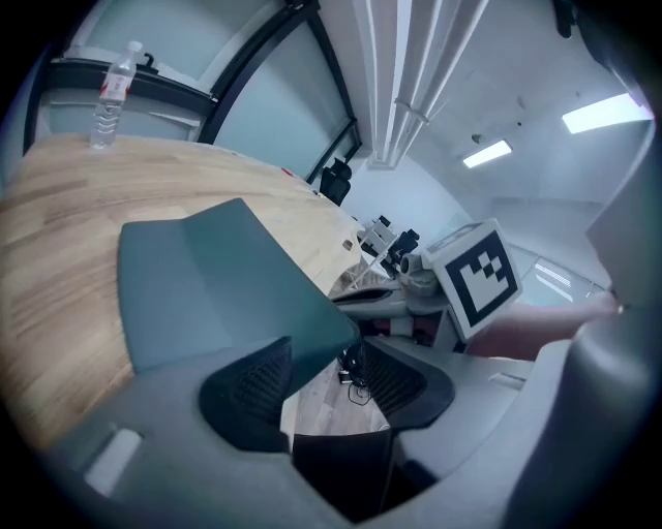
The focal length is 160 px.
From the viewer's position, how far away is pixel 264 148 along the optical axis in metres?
1.120

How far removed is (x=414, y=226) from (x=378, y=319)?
424.4 centimetres

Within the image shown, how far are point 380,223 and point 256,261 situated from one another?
1.701 metres

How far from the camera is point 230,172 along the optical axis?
1.272 feet

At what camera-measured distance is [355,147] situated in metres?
2.565

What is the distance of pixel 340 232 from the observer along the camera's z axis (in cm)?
62.3

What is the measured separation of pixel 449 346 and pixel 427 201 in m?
4.400

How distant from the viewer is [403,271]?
161 mm

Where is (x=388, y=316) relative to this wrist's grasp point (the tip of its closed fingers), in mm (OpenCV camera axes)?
(40, -9, 9)

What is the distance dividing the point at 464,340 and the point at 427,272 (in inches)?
2.66

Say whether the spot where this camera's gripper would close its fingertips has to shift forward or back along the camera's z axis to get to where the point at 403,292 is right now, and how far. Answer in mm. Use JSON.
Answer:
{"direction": "forward", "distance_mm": 30}

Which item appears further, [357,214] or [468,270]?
[357,214]

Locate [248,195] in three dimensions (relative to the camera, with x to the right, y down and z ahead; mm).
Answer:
(-202, -169, 350)

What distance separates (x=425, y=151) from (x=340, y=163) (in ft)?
10.337

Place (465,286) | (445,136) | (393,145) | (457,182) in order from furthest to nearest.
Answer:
(457,182) > (445,136) > (393,145) > (465,286)

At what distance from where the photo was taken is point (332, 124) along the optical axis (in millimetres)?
1578

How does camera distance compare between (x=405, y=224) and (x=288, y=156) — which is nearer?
(x=288, y=156)

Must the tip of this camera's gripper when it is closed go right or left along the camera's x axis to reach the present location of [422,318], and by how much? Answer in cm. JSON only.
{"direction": "right", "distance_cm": 6.4}

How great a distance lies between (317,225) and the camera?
1.637ft

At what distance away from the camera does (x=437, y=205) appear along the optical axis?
11.125 ft

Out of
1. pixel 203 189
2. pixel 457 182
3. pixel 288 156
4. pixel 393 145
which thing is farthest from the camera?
pixel 457 182

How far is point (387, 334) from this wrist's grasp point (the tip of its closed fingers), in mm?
45

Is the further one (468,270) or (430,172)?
(430,172)

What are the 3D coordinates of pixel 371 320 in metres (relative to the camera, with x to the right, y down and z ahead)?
(0.036, 0.050, 0.127)

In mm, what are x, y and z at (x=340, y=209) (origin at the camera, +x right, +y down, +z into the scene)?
(87, -411, 1154)

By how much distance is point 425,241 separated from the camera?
3.719 metres

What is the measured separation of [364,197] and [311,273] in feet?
12.639
